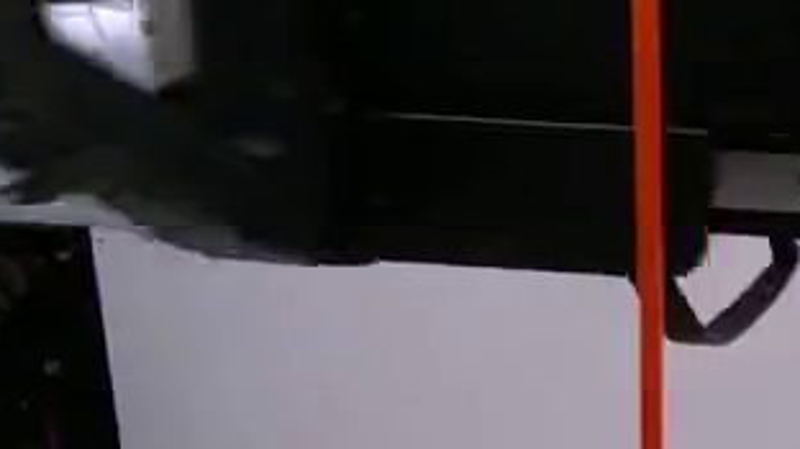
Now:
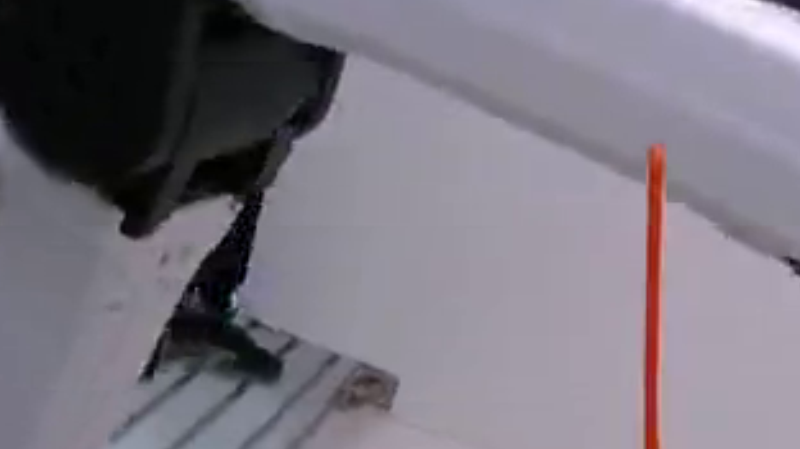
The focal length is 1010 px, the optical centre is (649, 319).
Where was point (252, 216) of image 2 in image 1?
[109, 403]
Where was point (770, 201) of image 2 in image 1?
moved
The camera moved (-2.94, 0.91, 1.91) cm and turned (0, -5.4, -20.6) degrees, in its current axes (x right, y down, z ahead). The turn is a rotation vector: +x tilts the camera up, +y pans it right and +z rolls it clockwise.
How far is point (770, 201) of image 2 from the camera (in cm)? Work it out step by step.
In image 1: it moved, so can't triangulate
Depth by eye ≈ 24.7 cm
